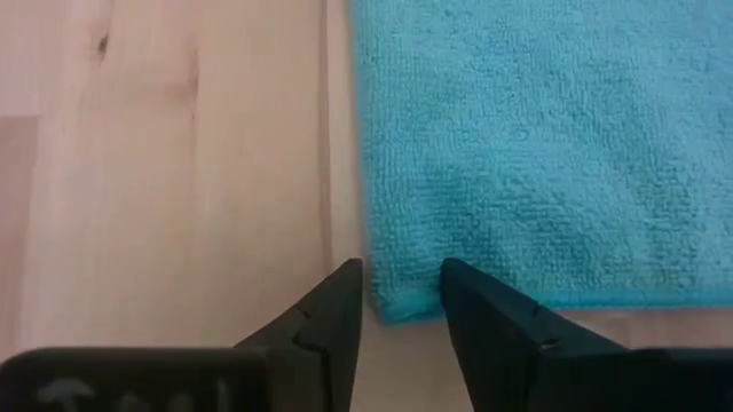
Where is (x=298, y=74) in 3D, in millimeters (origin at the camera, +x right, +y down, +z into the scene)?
(-21, -41, 113)

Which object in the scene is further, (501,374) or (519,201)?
(519,201)

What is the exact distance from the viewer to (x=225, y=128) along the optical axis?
110 mm

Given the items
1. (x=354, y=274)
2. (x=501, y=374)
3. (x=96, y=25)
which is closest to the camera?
(x=501, y=374)

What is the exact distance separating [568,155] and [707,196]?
0.042 meters

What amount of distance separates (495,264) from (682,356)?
0.232 ft

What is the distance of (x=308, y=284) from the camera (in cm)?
10.4

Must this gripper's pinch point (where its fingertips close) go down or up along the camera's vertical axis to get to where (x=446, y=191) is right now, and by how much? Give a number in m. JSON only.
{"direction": "up", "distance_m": 0.023}

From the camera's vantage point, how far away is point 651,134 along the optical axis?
0.111 m

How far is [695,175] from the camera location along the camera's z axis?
0.358 ft

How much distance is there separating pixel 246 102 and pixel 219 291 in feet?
0.184

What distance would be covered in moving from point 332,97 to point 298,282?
0.181 feet

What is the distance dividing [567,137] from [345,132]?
67 millimetres

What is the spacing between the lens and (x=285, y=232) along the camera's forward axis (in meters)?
0.106

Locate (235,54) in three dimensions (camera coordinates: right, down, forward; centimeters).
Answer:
(-4.1, -4.7, 11.4)

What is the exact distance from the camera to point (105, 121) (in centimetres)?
11.0

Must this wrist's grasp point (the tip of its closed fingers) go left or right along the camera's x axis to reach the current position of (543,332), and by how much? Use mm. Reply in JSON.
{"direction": "right", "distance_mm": 19}

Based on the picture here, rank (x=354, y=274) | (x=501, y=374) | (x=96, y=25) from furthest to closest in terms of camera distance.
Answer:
(x=96, y=25), (x=354, y=274), (x=501, y=374)

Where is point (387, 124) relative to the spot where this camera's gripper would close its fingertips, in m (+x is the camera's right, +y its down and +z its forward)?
(-0.004, -0.043, 0.001)

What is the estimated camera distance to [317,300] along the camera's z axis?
3.00 inches

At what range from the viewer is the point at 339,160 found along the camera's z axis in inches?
4.30

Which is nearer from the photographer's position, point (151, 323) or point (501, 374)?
point (501, 374)

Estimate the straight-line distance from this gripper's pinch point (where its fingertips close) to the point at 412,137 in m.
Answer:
0.039

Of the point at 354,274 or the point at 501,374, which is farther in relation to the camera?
the point at 354,274

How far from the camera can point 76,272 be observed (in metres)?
0.104

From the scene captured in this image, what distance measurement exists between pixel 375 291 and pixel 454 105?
6.0cm

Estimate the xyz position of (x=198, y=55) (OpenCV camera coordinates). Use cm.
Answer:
(-5.2, -4.7, 11.4)
